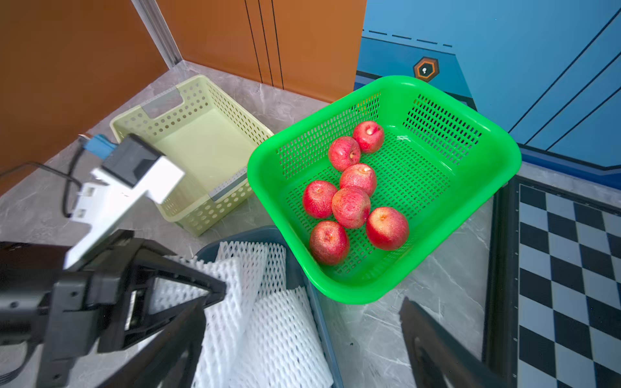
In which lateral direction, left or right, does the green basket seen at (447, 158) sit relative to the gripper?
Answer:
right
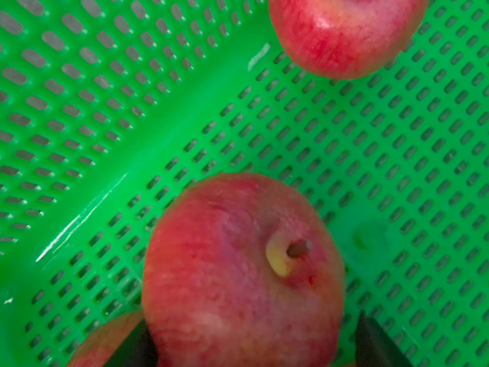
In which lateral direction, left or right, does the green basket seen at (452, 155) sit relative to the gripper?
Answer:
right
